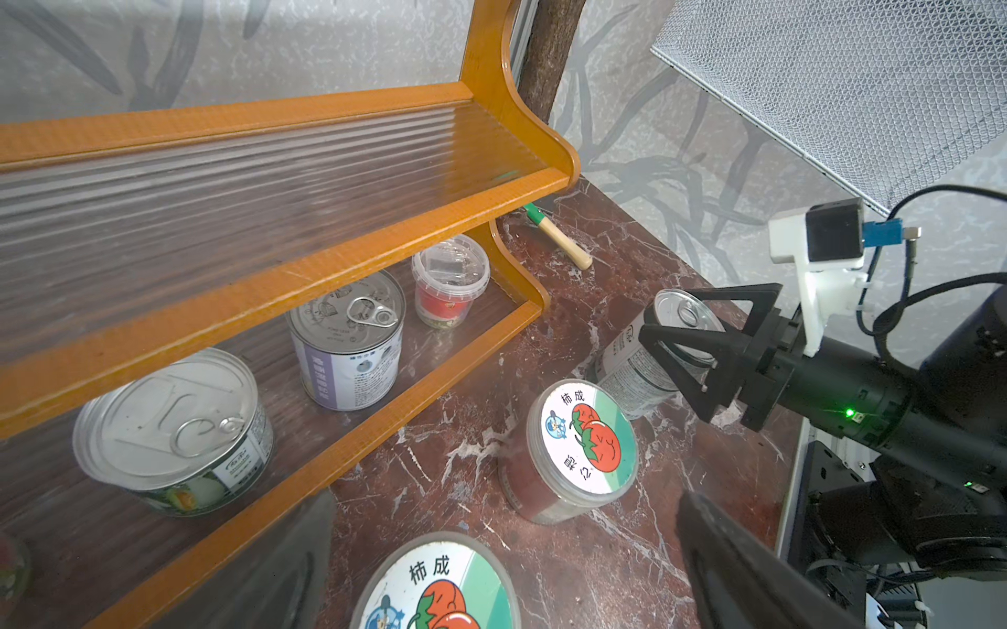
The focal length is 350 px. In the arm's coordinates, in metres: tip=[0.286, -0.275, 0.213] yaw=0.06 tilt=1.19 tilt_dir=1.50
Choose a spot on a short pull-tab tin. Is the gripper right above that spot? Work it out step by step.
Short pull-tab tin: pixel (174, 431)
Spot straight below the gripper: (431, 569)
Offset right in the image ≈ -0.142 m
Offset up in the image ≈ 0.054 m
Image right, in the arm's axes = (cos(yaw), sin(yaw)) = (cos(0.06), sin(0.06)) = (0.998, 0.060)
Image up, in the arm's axes = (-sin(yaw), cos(yaw)) = (-0.060, 0.998)
Move = offset right × image right + offset up × image up = -0.142 × (0.998, 0.060) + 0.054 × (-0.060, 0.998) = (-0.145, 0.045) m
New position = tip + move = (0.286, -0.275) + (-0.145, 0.045) = (0.141, -0.230) m
Length of the move = √((-0.145)² + 0.045²) = 0.152 m
Lined up (within 0.02 m)? 0.152 ≥ 0.02, so no
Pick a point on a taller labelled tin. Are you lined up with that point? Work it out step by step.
Taller labelled tin: pixel (348, 337)
Spot straight below the gripper: (431, 569)
Offset right in the image ≈ -0.069 m
Offset up in the image ≈ 0.111 m
Image right, in the arm's axes = (cos(yaw), sin(yaw)) = (cos(0.06), sin(0.06)) = (0.998, 0.060)
Image up, in the arm's axes = (-sin(yaw), cos(yaw)) = (-0.060, 0.998)
Move = offset right × image right + offset up × image up = -0.069 × (0.998, 0.060) + 0.111 × (-0.060, 0.998) = (-0.076, 0.107) m
New position = tip + move = (0.286, -0.275) + (-0.076, 0.107) = (0.210, -0.168) m
Length of the move = √((-0.076)² + 0.107²) = 0.131 m
Lined up (within 0.02 m)? 0.131 ≥ 0.02, so no
